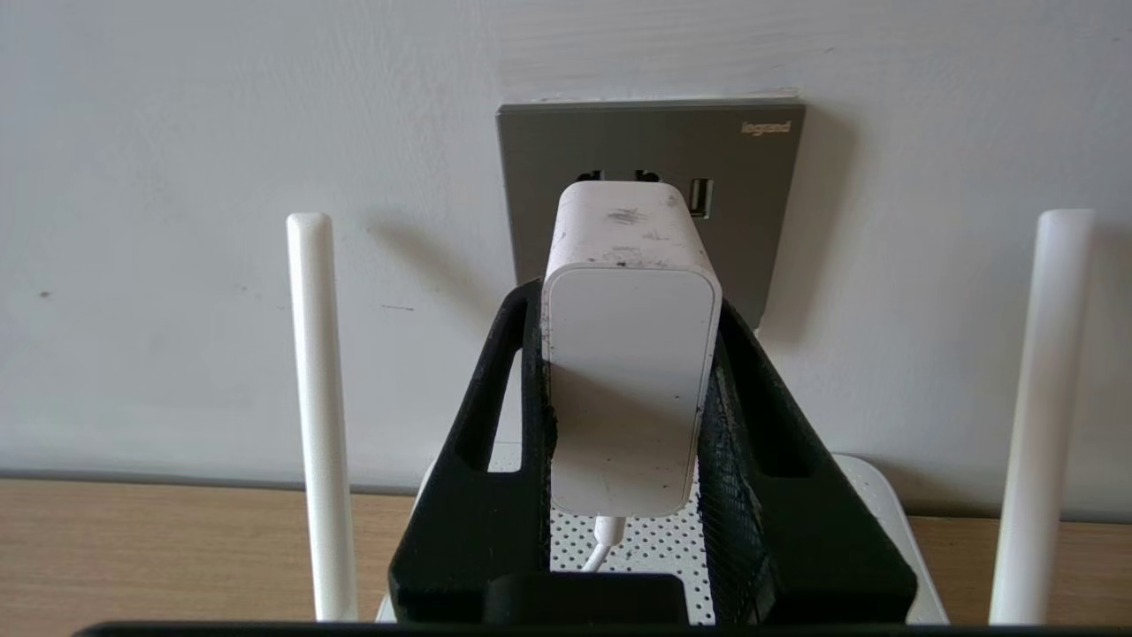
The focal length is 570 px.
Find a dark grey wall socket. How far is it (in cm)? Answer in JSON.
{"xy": [713, 147], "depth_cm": 15.5}
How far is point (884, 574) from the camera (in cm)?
6.6
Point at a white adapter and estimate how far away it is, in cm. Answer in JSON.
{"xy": [631, 286], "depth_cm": 9.4}
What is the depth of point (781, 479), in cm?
7.9
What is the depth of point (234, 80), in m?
0.165
